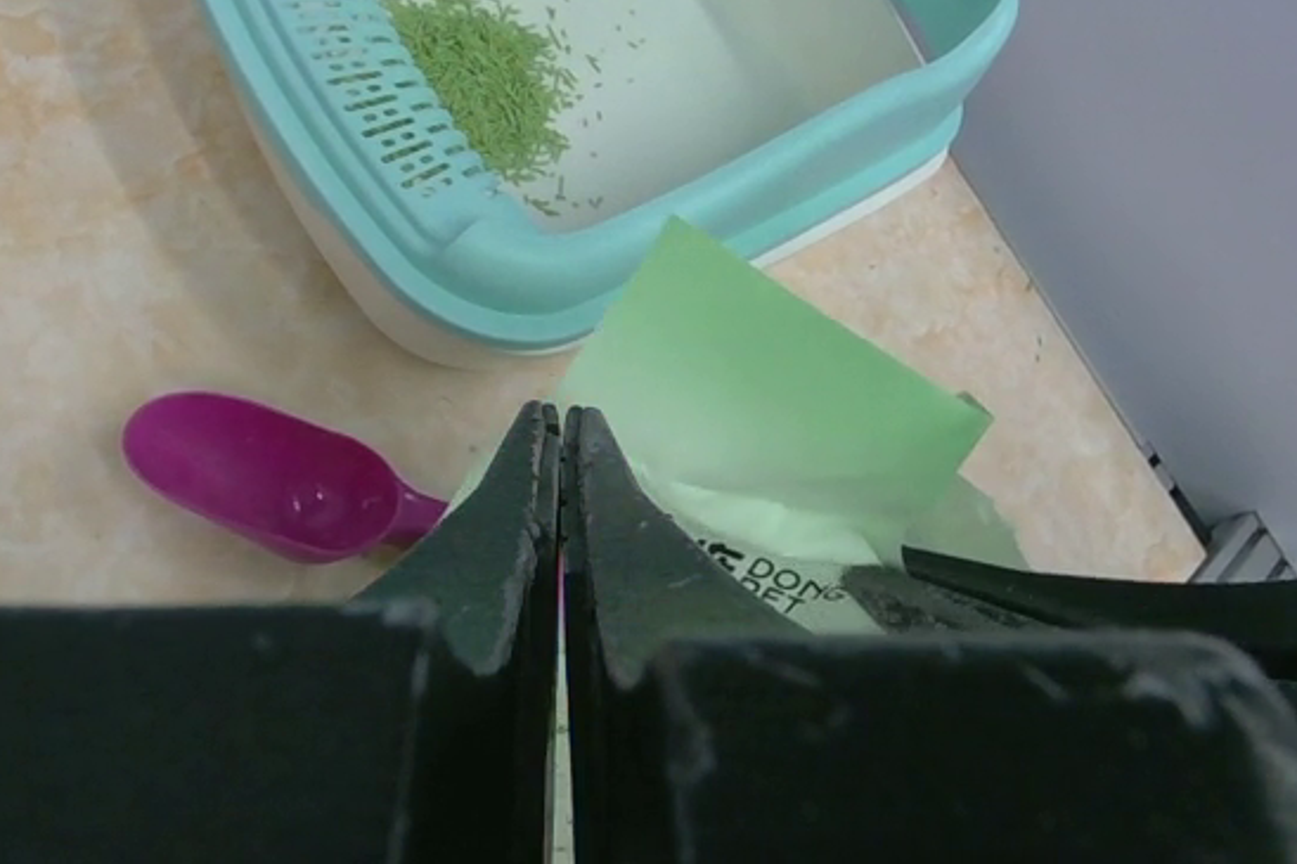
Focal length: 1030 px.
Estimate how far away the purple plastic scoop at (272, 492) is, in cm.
45.9
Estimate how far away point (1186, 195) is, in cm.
78.9
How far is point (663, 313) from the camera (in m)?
0.220
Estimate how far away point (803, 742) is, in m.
0.031
